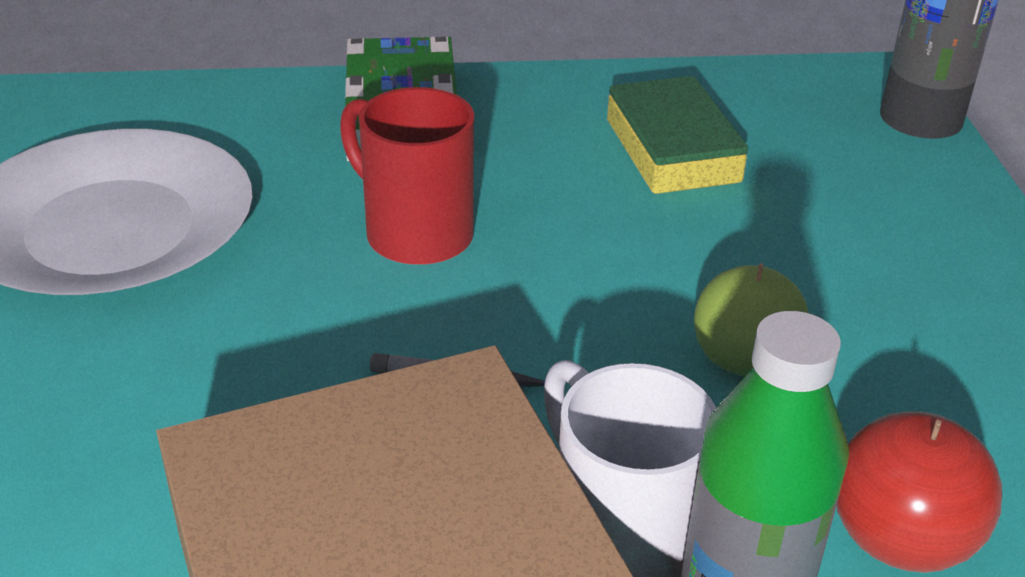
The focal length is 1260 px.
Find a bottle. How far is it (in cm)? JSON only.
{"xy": [772, 460], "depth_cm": 46.4}
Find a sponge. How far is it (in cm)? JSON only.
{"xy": [676, 135], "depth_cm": 84.3}
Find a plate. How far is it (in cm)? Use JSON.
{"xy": [116, 209], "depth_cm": 80.5}
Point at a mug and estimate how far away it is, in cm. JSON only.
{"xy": [633, 436], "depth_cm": 60.5}
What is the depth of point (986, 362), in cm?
71.2
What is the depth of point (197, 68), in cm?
257.7
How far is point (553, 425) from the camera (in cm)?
62.3
